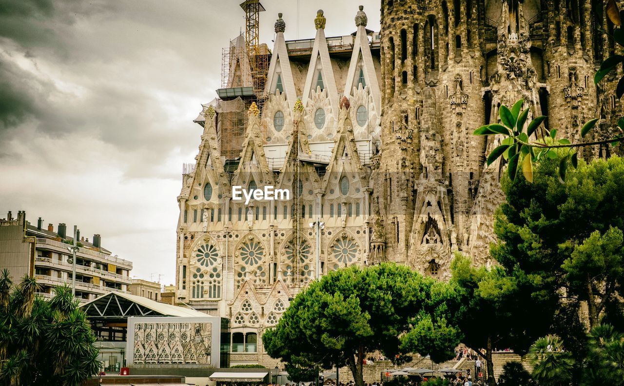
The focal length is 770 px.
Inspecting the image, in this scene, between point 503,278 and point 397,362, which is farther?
point 397,362

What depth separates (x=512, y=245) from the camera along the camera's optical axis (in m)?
31.8

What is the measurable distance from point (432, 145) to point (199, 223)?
71.2 ft

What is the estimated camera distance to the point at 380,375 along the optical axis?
40031 millimetres

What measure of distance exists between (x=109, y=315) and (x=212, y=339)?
676 centimetres

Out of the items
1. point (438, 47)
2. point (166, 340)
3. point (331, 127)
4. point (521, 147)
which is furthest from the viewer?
point (331, 127)

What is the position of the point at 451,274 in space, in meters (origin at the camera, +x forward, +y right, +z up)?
(50.22, 9.08, -5.34)

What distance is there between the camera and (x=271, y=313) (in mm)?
54094

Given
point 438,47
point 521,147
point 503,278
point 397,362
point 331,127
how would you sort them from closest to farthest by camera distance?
point 521,147 → point 503,278 → point 397,362 → point 438,47 → point 331,127

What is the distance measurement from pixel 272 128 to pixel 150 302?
25.0 m

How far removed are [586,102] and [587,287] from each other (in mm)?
27125

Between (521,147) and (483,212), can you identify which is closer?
(521,147)

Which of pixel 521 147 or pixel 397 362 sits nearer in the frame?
pixel 521 147

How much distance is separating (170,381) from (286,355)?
19.5 feet

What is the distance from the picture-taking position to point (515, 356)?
4062 centimetres

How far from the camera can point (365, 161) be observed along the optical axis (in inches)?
2594

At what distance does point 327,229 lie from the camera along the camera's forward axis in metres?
62.2

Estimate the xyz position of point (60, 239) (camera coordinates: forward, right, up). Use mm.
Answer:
(66188, -21609, -4024)

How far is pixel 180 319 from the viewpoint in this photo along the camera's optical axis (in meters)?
47.8

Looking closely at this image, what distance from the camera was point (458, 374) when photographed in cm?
4012

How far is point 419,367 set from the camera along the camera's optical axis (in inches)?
1645

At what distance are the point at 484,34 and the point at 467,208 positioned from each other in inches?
534

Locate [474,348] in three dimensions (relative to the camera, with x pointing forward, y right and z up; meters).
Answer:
(34.91, 7.37, -7.03)
